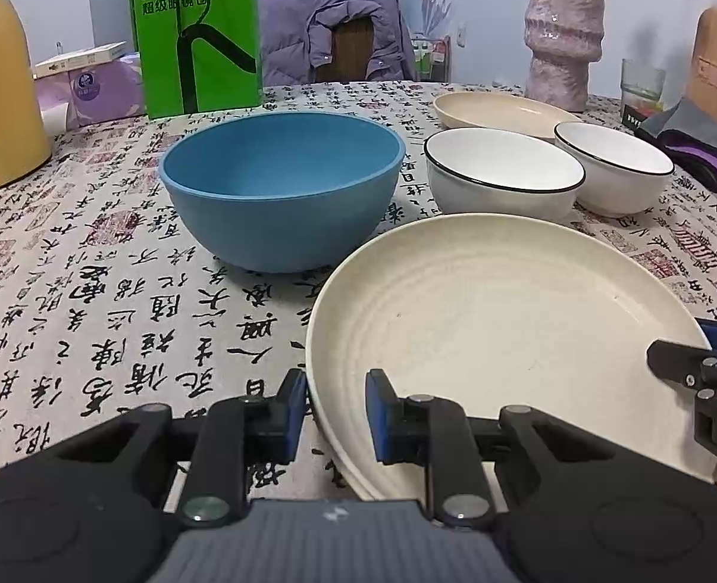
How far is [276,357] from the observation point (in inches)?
8.85

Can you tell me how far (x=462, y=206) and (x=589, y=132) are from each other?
8.54 inches

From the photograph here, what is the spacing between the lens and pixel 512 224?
0.806 feet

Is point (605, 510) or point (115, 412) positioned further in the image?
point (115, 412)

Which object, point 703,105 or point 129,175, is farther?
point 703,105

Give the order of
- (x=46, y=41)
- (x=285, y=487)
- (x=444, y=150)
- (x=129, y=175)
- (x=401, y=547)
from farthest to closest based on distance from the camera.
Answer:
(x=46, y=41)
(x=129, y=175)
(x=444, y=150)
(x=285, y=487)
(x=401, y=547)

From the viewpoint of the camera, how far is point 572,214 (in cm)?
35.2

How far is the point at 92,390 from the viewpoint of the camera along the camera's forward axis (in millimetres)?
198

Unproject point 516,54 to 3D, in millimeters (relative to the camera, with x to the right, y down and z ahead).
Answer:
(596, -862, 1400)

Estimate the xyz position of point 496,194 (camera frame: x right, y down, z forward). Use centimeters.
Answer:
(8.3, -5.7, 25.2)

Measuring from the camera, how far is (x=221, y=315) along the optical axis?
0.815 feet

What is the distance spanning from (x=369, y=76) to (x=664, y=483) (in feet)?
4.291

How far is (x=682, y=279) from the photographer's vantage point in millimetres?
276

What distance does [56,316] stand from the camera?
0.239 metres

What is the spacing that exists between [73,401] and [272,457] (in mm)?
159

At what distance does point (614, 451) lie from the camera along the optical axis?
0.073 metres

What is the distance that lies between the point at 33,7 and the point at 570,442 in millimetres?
3282

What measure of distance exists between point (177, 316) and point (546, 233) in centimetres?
22.2

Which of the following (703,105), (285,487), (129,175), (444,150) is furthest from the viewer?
(703,105)

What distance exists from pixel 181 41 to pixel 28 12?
2.665 m

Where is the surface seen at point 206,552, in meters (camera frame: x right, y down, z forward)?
(-0.020, 0.035, 0.049)

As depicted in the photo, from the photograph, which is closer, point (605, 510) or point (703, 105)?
point (605, 510)

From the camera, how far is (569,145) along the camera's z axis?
12.78 inches
